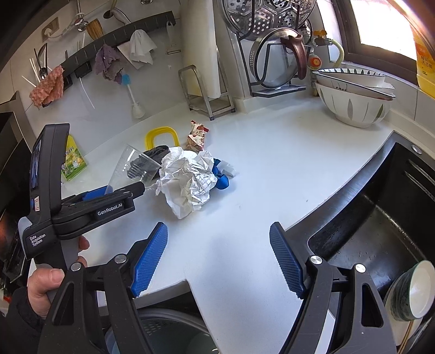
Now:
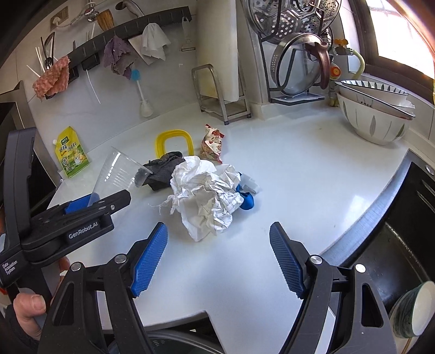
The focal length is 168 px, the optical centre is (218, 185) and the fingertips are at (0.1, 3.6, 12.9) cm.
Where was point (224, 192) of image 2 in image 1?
[200, 173]
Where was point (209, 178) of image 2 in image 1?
[186, 162]
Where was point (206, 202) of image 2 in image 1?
[186, 184]
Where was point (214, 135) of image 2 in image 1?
[198, 130]
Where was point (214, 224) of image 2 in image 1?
[192, 201]
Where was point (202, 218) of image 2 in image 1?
[184, 198]
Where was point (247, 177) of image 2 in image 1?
[225, 163]
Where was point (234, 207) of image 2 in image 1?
[209, 186]
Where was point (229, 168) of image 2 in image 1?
[206, 154]
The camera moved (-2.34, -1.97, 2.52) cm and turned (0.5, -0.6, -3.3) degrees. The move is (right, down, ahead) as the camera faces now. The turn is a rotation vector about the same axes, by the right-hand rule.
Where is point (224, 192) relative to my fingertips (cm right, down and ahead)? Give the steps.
Same point in image 1: (200, 173)
Lens distortion: small
Without the rotation = (200, 173) rotated by (-0.5, 0.6, 3.3) degrees = (202, 174)
Disparity in x = 202 − 224 = -22 px
Pixels from centre = 202 − 218 = -16 px
Depth = (focal length × move right − pixels from centre × move ahead) ÷ disparity = (168 × (-2.34) − (-16) × 2.52) ÷ (-22) = (-393.12 − (-40.32)) ÷ (-22) = -352.8 ÷ (-22) = 16.0 cm
Right of the camera = (x − centre x) × depth ÷ focal length = (224 − 218) × 16.0 ÷ 168 = 0.6 cm
Down from the camera = (y − centre y) × depth ÷ focal length = (192 − 185) × 16.0 ÷ 168 = 0.7 cm
Offset = (right, down, depth) − fingertips = (0.6, 0.7, 16.0) − (0.1, 3.6, 12.9) = (0.5, -2.9, 3.1) cm
Is that point where the fingertips would close? no
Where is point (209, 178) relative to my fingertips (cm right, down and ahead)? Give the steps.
Same point in image 1: (186, 162)
Lens distortion: small
Without the rotation = (186, 162) rotated by (-0.5, 0.6, 3.3) degrees = (189, 162)
Disparity in x = 189 − 209 = -20 px
Pixels from centre = 189 − 218 = -29 px
Depth = (focal length × move right − pixels from centre × move ahead) ÷ disparity = (168 × (-2.34) − (-29) × 2.52) ÷ (-20) = (-393.12 − (-73.08)) ÷ (-20) = -320.04 ÷ (-20) = 16.0 cm
Right of the camera = (x − centre x) × depth ÷ focal length = (209 − 218) × 16.0 ÷ 168 = -0.9 cm
Down from the camera = (y − centre y) × depth ÷ focal length = (178 − 185) × 16.0 ÷ 168 = -0.7 cm
Offset = (right, down, depth) − fingertips = (-0.9, -0.7, 16.0) − (0.1, 3.6, 12.9) = (-1.0, -4.3, 3.1) cm
Is that point where the fingertips would close? no
